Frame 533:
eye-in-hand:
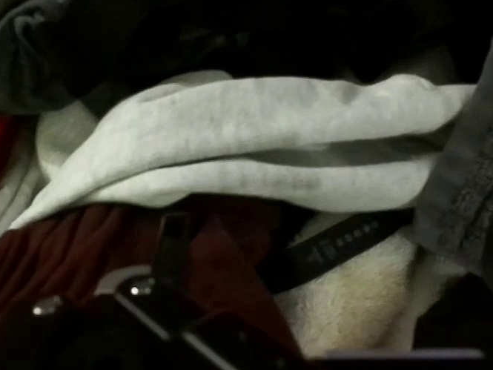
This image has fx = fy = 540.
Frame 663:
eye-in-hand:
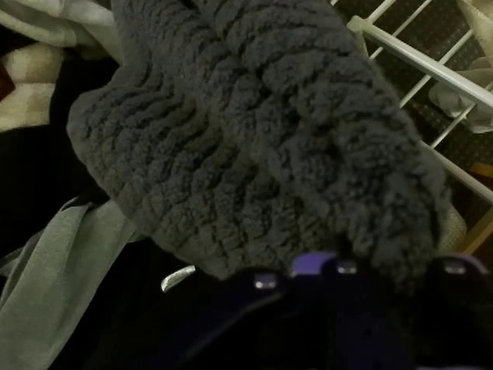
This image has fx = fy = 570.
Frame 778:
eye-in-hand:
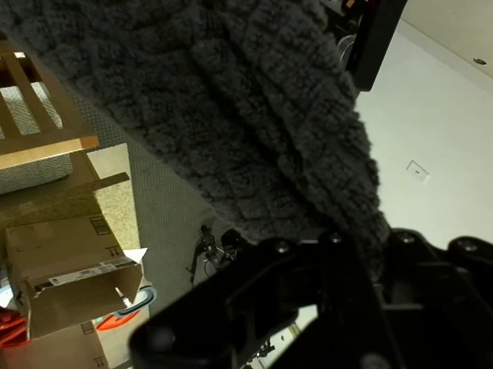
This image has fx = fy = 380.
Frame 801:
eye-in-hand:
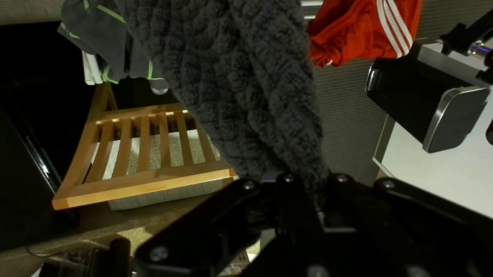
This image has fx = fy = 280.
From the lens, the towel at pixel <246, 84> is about 14.7 cm away.
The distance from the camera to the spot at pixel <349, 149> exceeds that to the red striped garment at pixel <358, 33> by 184.0 cm.
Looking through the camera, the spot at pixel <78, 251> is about 102.9 cm away.
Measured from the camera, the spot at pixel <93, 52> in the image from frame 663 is 58.6 cm away.
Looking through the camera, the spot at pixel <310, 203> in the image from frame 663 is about 15.8 cm away.
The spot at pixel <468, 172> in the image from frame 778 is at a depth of 168.5 cm.
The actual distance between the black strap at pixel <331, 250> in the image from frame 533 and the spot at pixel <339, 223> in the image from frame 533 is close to 1.3 cm.
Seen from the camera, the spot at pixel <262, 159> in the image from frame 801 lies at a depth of 15.4 cm.
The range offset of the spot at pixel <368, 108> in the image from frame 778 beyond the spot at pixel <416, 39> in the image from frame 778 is 30.1 cm.
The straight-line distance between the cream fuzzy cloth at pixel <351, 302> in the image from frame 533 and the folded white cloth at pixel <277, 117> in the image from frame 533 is 8.2 cm.
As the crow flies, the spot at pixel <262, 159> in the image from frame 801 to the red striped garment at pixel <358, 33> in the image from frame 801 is 56.5 cm.
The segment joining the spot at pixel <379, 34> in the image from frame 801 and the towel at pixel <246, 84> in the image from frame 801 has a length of 63.7 cm.
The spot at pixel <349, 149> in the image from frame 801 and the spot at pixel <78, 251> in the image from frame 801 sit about 208.6 cm from each other.
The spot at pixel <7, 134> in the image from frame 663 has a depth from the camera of 53.2 cm.
